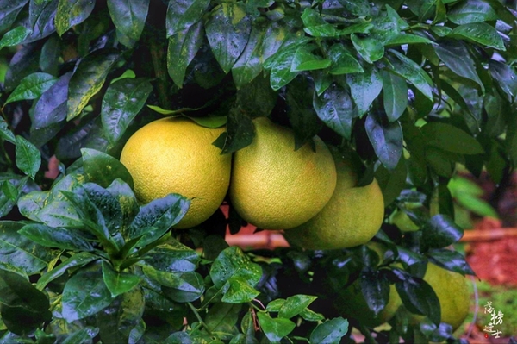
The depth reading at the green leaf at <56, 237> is 4 feet.
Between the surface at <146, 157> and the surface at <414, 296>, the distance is 2 feet.
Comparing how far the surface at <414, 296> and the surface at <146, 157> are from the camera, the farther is the surface at <414, 296>.
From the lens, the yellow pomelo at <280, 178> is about 5 feet away.
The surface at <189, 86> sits 5 feet from the camera.
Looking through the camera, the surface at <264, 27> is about 5 feet away.
